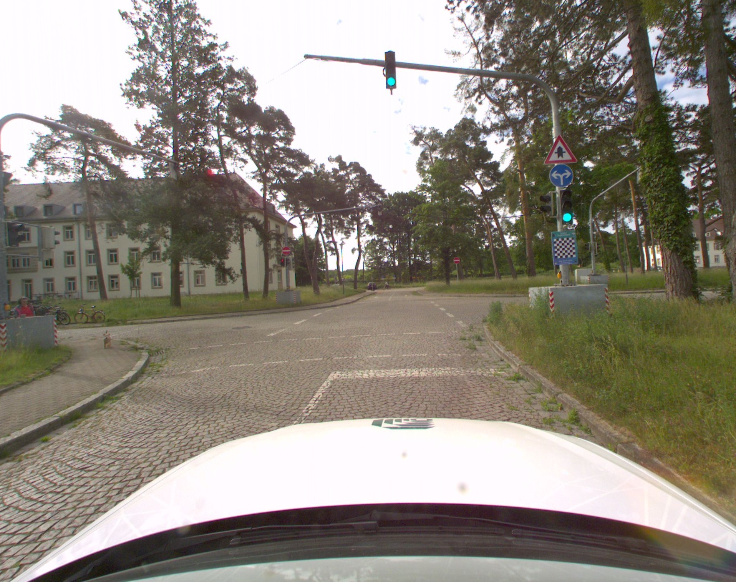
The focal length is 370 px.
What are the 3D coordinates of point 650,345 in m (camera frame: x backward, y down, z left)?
(-5.09, 0.77, -4.09)

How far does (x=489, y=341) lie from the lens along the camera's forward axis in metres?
8.23

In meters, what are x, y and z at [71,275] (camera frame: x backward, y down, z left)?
(-53.88, -2.15, 39.80)

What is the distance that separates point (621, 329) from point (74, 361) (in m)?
11.7

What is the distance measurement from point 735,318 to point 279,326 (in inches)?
510

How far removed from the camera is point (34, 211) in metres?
56.3

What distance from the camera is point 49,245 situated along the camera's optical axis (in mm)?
11293

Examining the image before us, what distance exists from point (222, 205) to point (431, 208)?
19573mm

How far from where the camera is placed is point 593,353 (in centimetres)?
481

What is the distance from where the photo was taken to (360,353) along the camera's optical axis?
311 inches

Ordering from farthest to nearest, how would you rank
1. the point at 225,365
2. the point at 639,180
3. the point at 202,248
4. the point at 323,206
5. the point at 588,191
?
the point at 588,191
the point at 323,206
the point at 202,248
the point at 639,180
the point at 225,365

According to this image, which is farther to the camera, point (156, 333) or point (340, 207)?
point (340, 207)

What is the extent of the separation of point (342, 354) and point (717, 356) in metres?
6.12

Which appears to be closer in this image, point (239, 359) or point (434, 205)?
point (239, 359)

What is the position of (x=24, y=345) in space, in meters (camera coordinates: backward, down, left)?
(-8.87, 1.16, 7.48)

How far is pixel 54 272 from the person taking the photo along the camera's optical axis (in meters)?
54.1

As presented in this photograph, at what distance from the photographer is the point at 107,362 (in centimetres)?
932

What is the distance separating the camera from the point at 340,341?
31.7 ft

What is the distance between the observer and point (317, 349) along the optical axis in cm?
897

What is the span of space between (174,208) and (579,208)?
35407mm

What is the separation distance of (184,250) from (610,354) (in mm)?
21839

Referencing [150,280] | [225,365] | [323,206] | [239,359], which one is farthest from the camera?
[150,280]

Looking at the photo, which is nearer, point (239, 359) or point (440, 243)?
point (239, 359)
